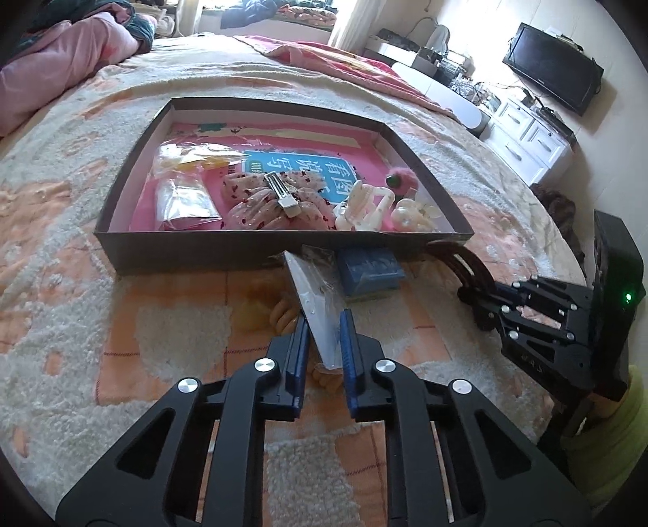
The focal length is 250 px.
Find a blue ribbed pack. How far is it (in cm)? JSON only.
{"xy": [371, 273], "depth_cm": 15.7}
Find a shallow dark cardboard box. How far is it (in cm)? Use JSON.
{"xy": [121, 243], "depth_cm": 10.5}
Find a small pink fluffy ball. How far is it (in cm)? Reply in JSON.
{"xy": [400, 178], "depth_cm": 24.3}
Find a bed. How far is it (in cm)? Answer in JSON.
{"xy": [170, 336], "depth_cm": 11.4}
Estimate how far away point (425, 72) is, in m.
1.673
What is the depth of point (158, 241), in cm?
11.4
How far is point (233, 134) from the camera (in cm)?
25.5
